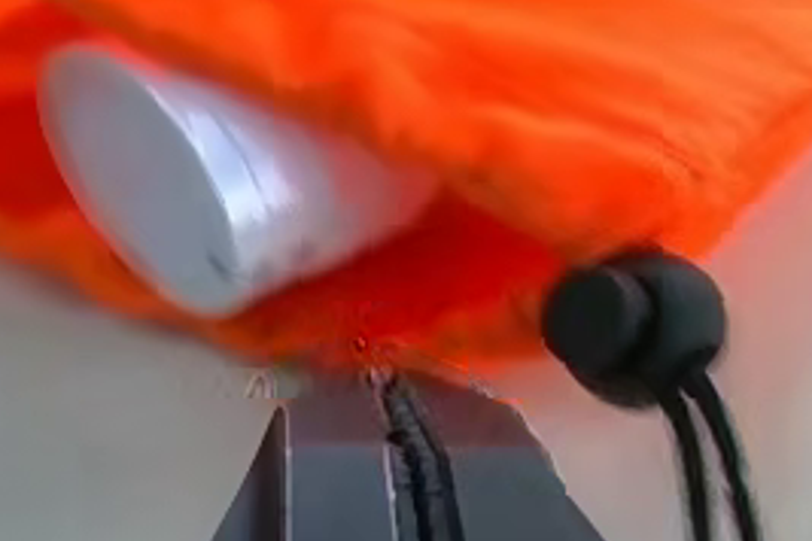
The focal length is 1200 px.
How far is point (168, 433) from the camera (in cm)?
14.7
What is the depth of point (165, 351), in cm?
15.5
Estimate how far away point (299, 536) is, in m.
0.069
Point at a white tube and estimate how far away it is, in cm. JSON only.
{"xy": [196, 183], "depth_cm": 13.1}
